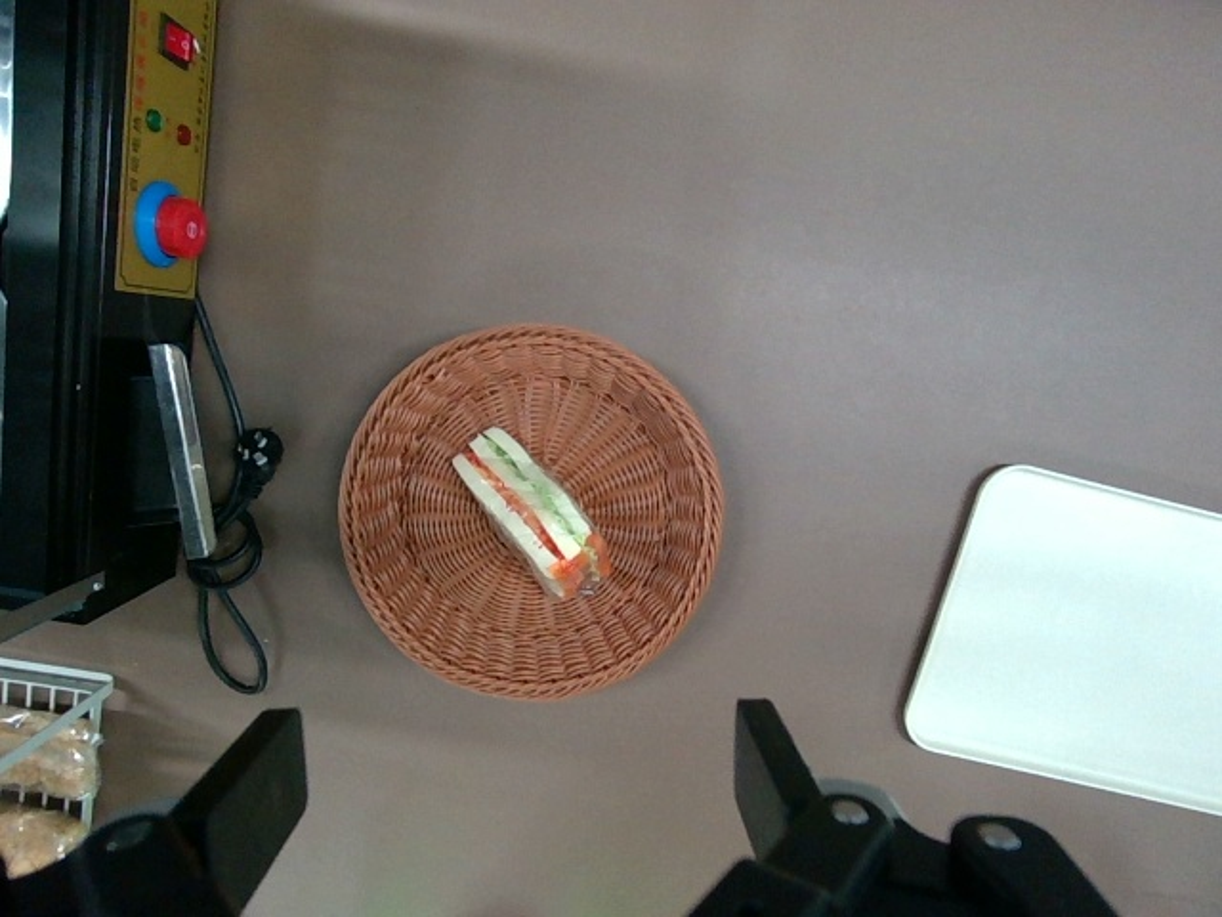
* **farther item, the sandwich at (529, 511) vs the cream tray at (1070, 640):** the cream tray
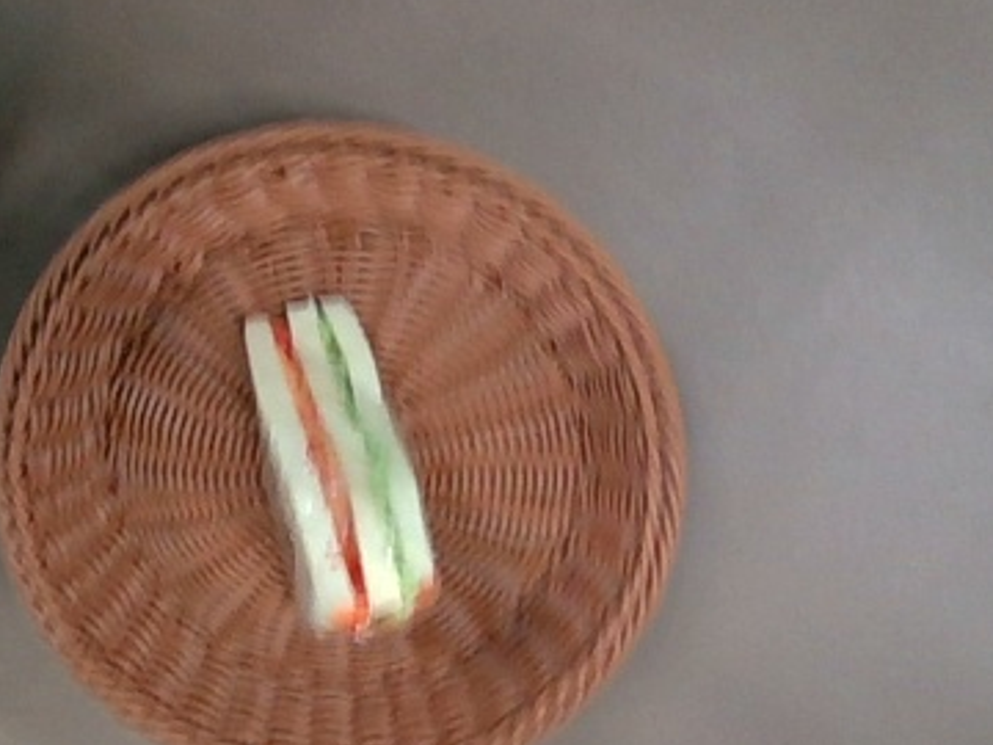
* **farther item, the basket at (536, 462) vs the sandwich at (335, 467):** the basket
